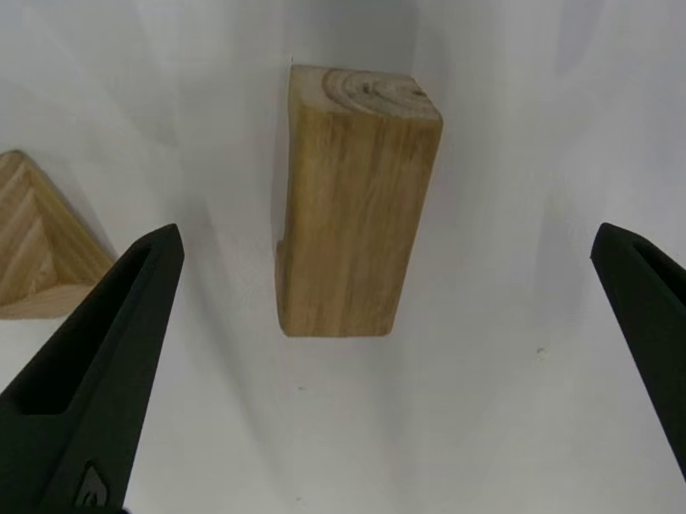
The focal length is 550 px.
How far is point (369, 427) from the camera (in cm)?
22.2
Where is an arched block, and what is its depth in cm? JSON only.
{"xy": [356, 207], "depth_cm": 11.9}
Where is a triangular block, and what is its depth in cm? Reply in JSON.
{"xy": [13, 238], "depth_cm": 12.8}
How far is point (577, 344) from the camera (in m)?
0.211
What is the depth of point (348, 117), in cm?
10.7
